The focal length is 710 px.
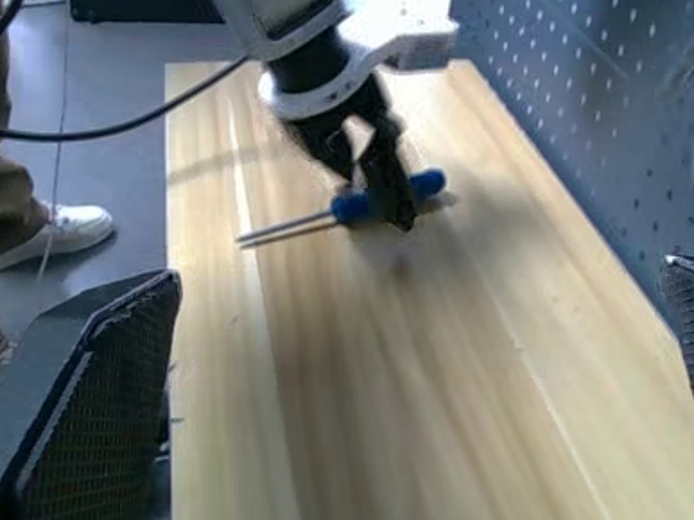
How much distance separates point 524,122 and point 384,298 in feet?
0.842

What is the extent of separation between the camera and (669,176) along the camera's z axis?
0.423 meters

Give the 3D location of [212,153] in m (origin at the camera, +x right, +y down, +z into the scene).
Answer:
(-0.101, -0.081, 0.535)

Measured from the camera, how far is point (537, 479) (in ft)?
1.102

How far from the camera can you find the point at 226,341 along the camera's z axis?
0.391m

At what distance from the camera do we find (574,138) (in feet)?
1.719

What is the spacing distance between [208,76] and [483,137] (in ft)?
0.804

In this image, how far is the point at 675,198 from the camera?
0.422 m

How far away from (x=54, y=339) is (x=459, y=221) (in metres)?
0.428

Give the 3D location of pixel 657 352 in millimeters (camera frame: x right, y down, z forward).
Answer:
(180, 54, 408)

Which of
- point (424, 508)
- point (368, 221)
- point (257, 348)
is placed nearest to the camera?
point (424, 508)

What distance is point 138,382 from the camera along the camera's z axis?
0.283ft

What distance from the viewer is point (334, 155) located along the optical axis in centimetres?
43.2

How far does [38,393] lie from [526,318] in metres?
0.378

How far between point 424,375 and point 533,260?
129mm

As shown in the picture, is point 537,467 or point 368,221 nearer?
point 537,467

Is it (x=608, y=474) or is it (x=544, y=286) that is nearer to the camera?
(x=608, y=474)

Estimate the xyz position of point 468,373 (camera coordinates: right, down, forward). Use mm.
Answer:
(66, 61, 384)

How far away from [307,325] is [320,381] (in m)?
0.041

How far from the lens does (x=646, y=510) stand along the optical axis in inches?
12.91

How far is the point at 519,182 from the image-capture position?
1.737ft

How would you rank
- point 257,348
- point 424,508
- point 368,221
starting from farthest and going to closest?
point 368,221 > point 257,348 > point 424,508

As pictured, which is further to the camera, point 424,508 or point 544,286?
point 544,286
